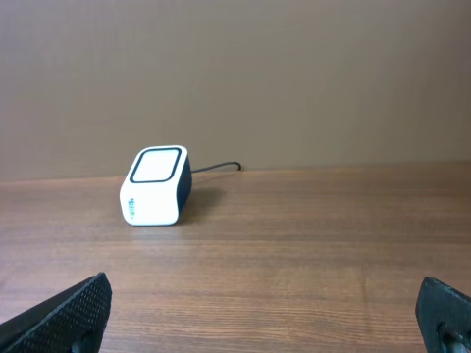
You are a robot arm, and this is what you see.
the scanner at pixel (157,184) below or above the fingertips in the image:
Above
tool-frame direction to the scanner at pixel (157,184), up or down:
Down
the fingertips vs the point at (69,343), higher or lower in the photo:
Higher
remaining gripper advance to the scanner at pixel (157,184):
350 mm
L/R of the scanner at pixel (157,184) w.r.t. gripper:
Left
